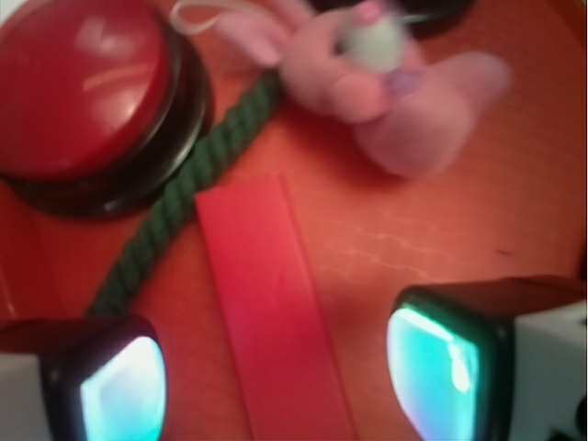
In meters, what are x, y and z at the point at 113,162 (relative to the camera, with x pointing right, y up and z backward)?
(-0.047, 0.018, -0.085)

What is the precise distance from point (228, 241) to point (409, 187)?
0.06 meters

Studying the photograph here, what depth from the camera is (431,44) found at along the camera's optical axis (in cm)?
11.5

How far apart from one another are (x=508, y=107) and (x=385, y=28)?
0.07 meters

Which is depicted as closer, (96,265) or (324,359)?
(324,359)

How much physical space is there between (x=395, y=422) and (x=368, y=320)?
3.3 centimetres

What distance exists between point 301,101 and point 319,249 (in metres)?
0.05

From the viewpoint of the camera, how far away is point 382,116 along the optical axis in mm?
78

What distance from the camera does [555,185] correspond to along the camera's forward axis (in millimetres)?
104

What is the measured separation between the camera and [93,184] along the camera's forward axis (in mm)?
88

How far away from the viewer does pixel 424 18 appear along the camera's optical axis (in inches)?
4.04

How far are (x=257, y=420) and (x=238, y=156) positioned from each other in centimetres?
8.3

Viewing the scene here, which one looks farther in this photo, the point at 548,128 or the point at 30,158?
the point at 548,128

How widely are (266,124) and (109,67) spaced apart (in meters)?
0.05

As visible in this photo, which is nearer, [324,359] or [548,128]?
[324,359]

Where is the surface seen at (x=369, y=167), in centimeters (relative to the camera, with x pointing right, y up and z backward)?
(3.2, 2.0, -10.5)

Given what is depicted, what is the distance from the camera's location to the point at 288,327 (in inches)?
3.41

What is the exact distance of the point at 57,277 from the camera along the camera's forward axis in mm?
105

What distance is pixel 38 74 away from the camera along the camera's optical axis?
0.09m

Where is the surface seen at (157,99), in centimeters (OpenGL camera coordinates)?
(-3.5, 3.6, -8.6)

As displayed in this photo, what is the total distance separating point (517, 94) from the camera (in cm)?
11.1
